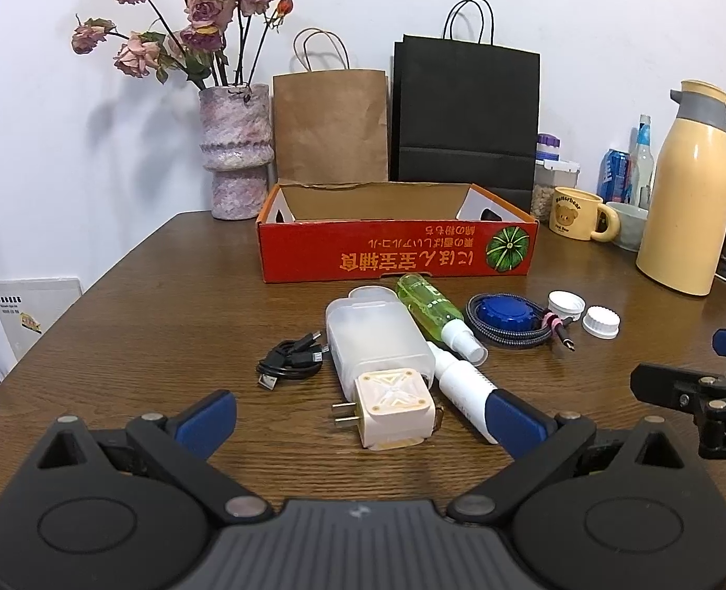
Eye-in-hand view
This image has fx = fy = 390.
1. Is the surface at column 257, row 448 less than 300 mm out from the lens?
Yes
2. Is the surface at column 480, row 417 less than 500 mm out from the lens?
Yes
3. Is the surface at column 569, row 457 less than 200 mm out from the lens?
Yes
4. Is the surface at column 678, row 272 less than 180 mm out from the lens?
No
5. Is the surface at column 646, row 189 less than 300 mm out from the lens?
No
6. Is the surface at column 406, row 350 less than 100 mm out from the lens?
No
